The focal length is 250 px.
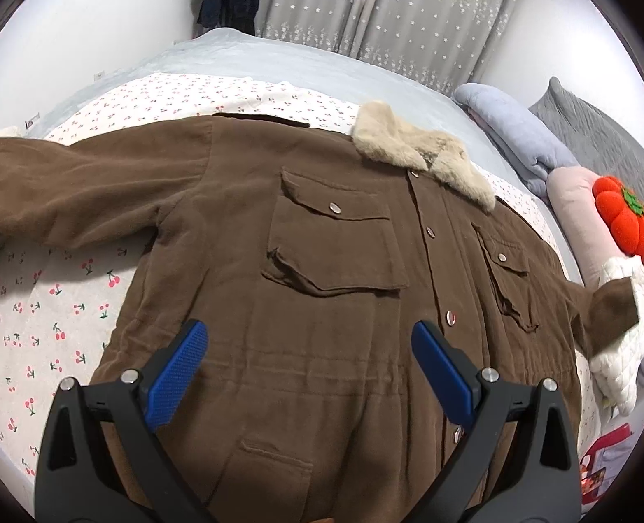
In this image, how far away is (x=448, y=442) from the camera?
0.535 ft

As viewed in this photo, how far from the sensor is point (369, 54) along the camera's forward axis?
5.180ft

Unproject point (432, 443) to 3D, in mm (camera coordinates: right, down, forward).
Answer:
(96, 157, 161)

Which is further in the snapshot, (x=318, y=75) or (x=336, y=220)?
(x=318, y=75)

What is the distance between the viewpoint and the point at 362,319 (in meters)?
0.215

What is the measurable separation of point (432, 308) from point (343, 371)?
0.379 ft

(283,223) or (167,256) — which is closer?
(167,256)

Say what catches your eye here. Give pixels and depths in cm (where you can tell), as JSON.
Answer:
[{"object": "brown corduroy jacket", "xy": [319, 289], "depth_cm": 21.7}, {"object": "cherry-print sheet", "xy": [51, 313]}, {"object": "white quilted cover", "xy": [616, 362]}, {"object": "beige fur collar", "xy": [422, 156], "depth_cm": 39.1}]

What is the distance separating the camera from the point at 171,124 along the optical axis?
0.789 ft

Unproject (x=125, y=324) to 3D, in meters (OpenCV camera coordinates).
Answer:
(-0.143, 0.047, 0.140)

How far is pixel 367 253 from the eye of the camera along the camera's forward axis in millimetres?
258

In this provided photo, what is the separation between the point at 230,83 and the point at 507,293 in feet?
2.300

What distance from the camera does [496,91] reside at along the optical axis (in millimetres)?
878

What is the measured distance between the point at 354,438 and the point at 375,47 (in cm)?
237.9

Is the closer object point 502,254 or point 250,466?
point 250,466

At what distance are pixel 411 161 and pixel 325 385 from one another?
34.3 cm

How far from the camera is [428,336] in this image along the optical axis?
0.098m

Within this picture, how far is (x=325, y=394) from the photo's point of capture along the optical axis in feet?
0.558
